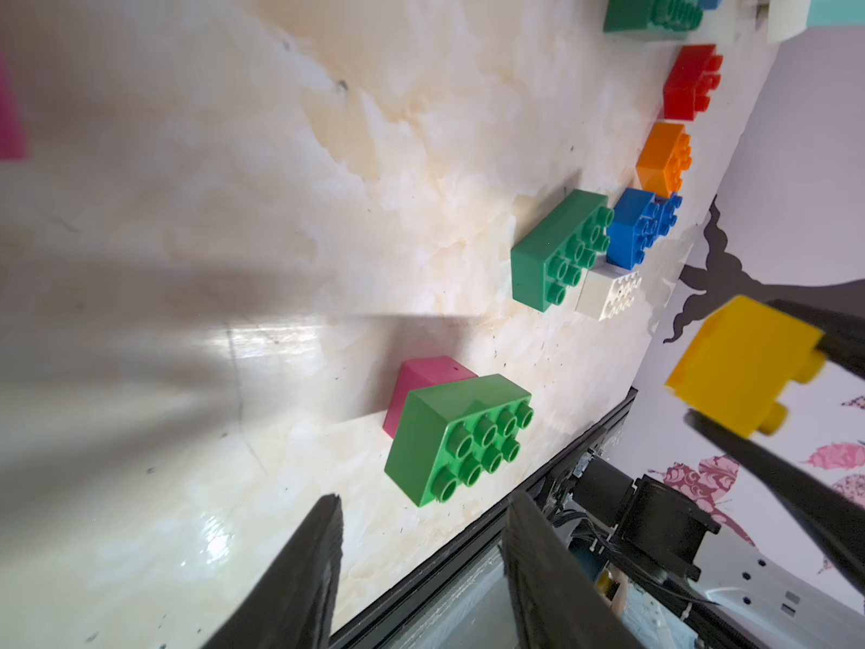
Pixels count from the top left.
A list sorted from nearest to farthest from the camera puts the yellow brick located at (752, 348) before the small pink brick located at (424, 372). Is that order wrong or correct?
correct
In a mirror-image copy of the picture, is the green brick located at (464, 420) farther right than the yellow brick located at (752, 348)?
yes
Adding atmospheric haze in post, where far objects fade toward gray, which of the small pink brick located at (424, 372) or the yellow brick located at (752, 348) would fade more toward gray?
the small pink brick
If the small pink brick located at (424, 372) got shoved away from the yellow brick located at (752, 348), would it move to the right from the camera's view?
no
